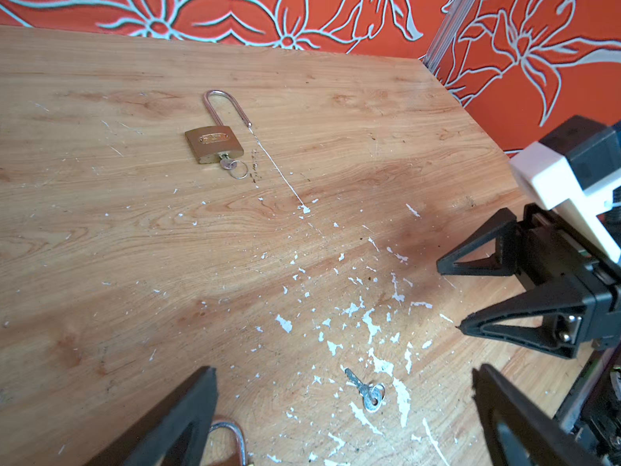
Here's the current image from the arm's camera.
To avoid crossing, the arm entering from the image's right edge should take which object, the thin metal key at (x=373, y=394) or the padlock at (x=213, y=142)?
the thin metal key
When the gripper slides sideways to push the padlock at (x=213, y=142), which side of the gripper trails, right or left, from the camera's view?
right
